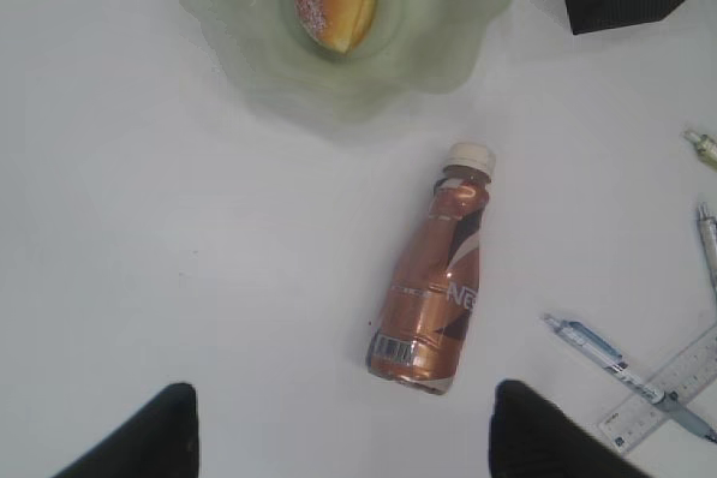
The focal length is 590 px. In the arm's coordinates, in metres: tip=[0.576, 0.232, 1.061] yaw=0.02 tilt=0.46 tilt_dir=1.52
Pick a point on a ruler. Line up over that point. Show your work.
Ruler: pixel (688, 372)
Where the gripper would land: (324, 353)
Gap right in the picture: about 0.253 m
Gap up in the picture: about -0.010 m
Picture right, in the arm's axes = (cos(yaw), sin(yaw)) = (cos(0.02), sin(0.02)) = (1.000, 0.020)
Picture up, in the arm's axes = (-sin(yaw), cos(yaw)) = (-0.020, 1.000)
Move = gap right * picture right + gap up * picture up = 0.253 * (1.000, 0.020) + (-0.010) * (-0.020, 1.000) = (0.253, -0.005) m
New position = tip + move = (0.576, 0.232) + (0.253, -0.005) = (0.829, 0.227) m
Length of the move = sqrt(0.253^2 + (-0.005)^2) = 0.253 m
Lined up already (within 0.02 m)? 0.253 >= 0.02, so no
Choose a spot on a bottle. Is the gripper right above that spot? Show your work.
Bottle: pixel (417, 342)
Where the gripper would land: (324, 353)
Gap right in the picture: about 0.056 m
Gap up in the picture: about 0.010 m
Picture right, in the arm's axes = (cos(yaw), sin(yaw)) = (cos(0.02), sin(0.02)) = (1.000, 0.020)
Picture up, in the arm's axes = (-sin(yaw), cos(yaw)) = (-0.020, 1.000)
Move = gap right * picture right + gap up * picture up = 0.056 * (1.000, 0.020) + 0.010 * (-0.020, 1.000) = (0.056, 0.011) m
New position = tip + move = (0.576, 0.232) + (0.056, 0.011) = (0.632, 0.243) m
Length of the move = sqrt(0.056^2 + 0.011^2) = 0.057 m
Lined up (within 0.02 m)? 0.057 >= 0.02, so no
